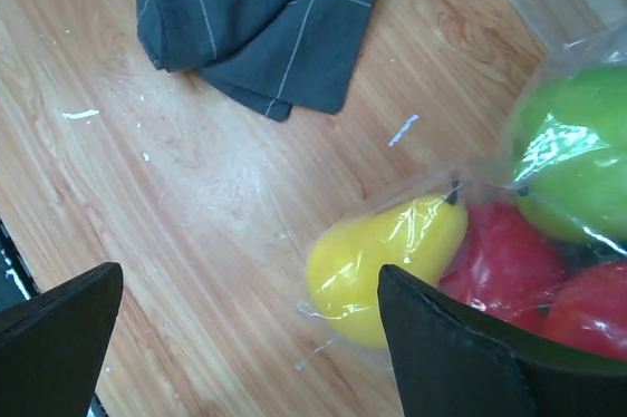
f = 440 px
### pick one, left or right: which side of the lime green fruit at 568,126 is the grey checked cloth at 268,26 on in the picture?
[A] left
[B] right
A

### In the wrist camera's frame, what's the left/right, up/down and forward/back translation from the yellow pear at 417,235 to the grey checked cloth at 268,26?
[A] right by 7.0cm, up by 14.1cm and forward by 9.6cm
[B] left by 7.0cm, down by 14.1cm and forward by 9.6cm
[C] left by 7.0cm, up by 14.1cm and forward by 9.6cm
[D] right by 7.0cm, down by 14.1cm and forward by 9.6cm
C

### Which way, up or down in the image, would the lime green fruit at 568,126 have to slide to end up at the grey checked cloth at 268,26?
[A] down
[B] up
B

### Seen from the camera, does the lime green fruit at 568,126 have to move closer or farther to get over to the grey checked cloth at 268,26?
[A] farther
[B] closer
A

